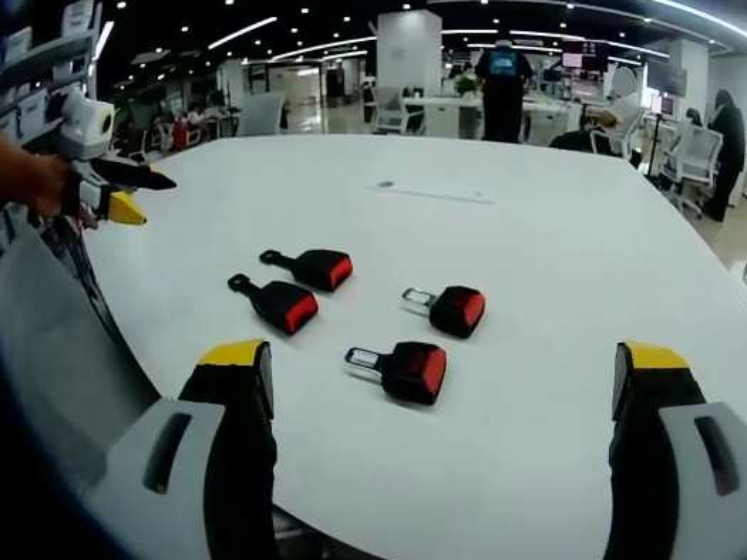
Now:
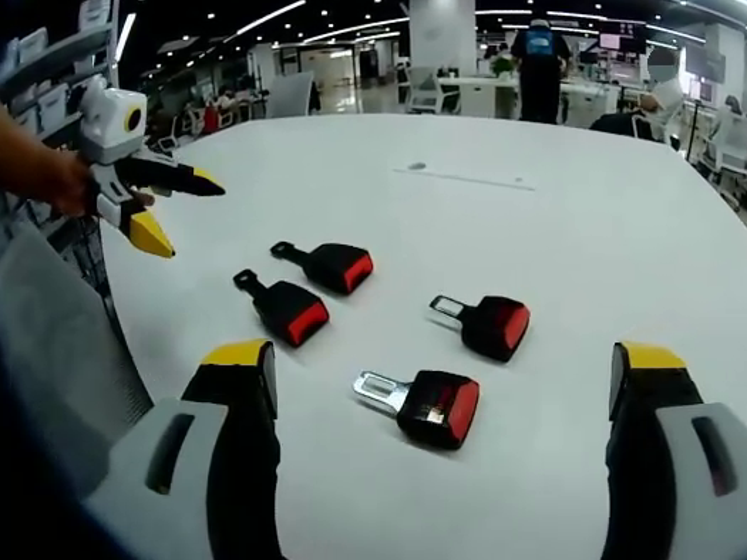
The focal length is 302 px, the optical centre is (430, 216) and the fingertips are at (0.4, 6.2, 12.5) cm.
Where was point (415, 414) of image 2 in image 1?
[394, 375]
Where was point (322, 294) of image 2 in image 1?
[311, 290]
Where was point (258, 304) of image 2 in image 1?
[252, 301]
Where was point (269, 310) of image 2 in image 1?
[264, 304]
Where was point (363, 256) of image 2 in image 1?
[344, 259]
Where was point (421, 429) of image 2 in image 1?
[401, 388]
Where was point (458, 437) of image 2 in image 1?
[432, 391]
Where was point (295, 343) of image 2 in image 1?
[290, 330]
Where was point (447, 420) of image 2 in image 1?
[421, 377]
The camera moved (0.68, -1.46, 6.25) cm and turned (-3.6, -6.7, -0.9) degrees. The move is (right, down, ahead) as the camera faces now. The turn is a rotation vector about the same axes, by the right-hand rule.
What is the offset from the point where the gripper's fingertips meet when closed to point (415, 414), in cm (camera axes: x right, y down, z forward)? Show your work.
In image 1: (394, 375)
Lens distortion: too large to triangulate
Estimated depth ≈ 16.3 cm
Right of the camera ≈ -1.0 cm
Down from the camera ≈ 12.7 cm
Offset = (right, down, depth) - fingertips = (-1.0, 12.7, 16.3) - (0.4, 6.2, 12.5) = (-1.4, 6.5, 3.8) cm
Between the fingers? no
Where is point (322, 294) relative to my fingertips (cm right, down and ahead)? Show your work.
In image 1: (311, 290)
Lens distortion: too large to triangulate
Estimated depth ≈ 30.6 cm
Right of the camera ≈ -11.8 cm
Down from the camera ≈ 8.6 cm
Offset = (right, down, depth) - fingertips = (-11.8, 8.6, 30.6) - (0.4, 6.2, 12.5) = (-12.2, 2.4, 18.1) cm
Between the fingers? no
